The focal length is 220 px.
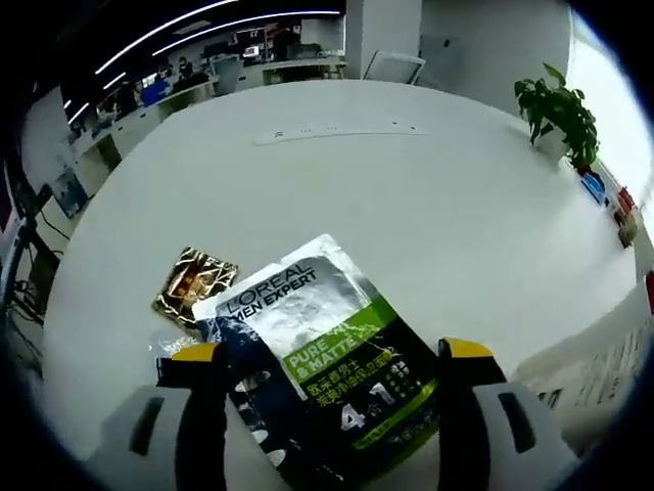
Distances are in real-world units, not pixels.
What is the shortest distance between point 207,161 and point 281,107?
0.241 metres

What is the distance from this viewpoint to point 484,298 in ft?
0.433

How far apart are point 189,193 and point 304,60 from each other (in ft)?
8.491

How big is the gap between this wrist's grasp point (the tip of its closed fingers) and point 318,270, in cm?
4.0

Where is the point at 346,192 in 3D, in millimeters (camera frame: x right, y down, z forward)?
(15, -50, 203)

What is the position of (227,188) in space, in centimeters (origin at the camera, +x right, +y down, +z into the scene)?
(-11.4, -6.2, 21.3)

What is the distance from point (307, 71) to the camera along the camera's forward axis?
2091 millimetres

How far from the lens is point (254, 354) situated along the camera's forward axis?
0.108 meters

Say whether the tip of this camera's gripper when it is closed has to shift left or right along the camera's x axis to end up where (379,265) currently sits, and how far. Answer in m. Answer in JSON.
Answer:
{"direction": "right", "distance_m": 0.038}

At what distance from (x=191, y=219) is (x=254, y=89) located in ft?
2.390

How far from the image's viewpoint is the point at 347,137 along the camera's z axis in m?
0.285

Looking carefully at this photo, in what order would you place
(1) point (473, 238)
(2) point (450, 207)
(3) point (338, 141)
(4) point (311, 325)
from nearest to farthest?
(4) point (311, 325) → (1) point (473, 238) → (2) point (450, 207) → (3) point (338, 141)

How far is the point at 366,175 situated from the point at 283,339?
0.592 feet

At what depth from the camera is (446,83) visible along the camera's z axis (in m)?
2.015

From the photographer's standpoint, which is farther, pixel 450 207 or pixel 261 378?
pixel 450 207

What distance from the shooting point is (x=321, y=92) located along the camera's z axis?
0.495 m

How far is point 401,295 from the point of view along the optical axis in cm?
13.8

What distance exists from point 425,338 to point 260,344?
0.333ft

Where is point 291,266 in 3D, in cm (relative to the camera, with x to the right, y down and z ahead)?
(-2.7, 1.5, 14.9)

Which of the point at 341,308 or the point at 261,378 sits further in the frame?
the point at 341,308

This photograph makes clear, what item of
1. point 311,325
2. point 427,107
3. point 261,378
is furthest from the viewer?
point 427,107

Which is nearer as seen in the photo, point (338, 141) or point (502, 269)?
point (502, 269)

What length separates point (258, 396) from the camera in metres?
0.092

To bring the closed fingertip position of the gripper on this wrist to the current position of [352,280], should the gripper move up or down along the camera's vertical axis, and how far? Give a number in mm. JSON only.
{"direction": "up", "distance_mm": 27}

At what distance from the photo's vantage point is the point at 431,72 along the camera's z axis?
6.982 feet

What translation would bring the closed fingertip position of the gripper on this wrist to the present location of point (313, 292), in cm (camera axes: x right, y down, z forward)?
(-0.9, -2.1, 1.1)

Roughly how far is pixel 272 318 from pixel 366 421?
83 millimetres
